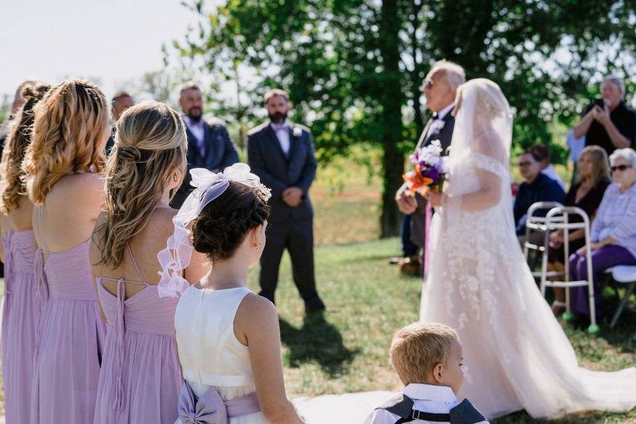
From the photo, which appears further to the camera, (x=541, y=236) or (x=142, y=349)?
(x=541, y=236)

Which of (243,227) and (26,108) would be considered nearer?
(243,227)

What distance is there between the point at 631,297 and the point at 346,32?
10713 millimetres

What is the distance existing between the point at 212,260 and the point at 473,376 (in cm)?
272

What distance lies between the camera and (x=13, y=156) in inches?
142

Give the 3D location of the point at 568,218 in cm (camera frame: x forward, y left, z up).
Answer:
(736, -281, -7)

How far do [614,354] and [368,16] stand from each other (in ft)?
40.9

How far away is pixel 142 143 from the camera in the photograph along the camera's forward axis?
254 cm

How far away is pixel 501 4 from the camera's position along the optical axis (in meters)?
15.3

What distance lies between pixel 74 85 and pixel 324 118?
13592mm

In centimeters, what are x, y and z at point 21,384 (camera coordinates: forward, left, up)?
(362, 164, -96)

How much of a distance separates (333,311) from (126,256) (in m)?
5.26

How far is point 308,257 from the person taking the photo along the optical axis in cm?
754

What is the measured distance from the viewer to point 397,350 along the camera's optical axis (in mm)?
2506

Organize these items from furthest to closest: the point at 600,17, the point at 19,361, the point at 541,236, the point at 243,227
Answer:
the point at 600,17
the point at 541,236
the point at 19,361
the point at 243,227

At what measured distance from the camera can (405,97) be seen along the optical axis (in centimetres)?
1589

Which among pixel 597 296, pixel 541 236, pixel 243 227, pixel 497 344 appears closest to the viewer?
pixel 243 227

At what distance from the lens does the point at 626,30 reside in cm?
1455

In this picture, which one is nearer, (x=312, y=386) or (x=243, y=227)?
(x=243, y=227)

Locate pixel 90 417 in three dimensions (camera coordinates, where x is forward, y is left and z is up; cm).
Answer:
(312, 109, -98)

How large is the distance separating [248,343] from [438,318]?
8.68 feet

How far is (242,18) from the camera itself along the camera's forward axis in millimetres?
15805

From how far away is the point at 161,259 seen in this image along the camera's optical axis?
2.43m
